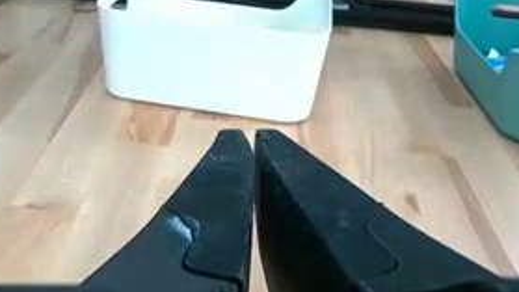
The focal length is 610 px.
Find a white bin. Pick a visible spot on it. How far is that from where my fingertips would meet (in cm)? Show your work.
Where the fingertips would meet: pixel (265, 163), depth: about 10.9 cm
White bin: pixel (199, 54), depth: about 48.5 cm
Forward = object depth - fingertip depth = 48.5 - 10.9 = 37.6 cm
Right of the fingertips: about -1.6 cm
Down from the fingertips: about -2.3 cm
Total distance = sqrt(forward^2 + right^2 + down^2) = sqrt(37.6^2 + (-1.6)^2 + (-2.3)^2) = 37.7 cm
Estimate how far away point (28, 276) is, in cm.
32.2
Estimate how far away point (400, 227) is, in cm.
7.1
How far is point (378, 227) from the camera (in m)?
0.070
